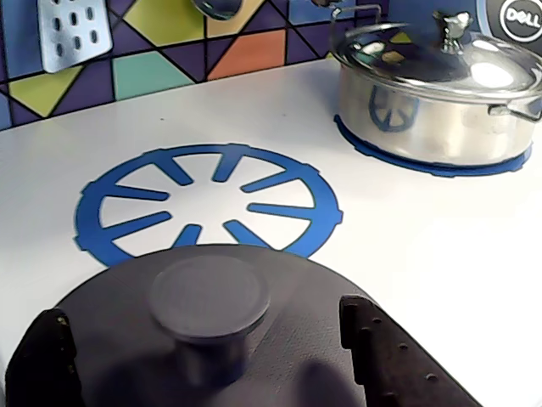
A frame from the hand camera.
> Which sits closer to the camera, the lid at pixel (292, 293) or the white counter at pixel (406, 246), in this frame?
Going with the lid.
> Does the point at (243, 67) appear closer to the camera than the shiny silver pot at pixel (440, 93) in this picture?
Nope.
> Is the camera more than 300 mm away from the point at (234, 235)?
Nope.
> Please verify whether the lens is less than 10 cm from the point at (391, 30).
Nope.
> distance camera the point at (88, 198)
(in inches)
It's roughly 7.5 in from the lens.
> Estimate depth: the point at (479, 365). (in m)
Somewhere near 0.129 m.
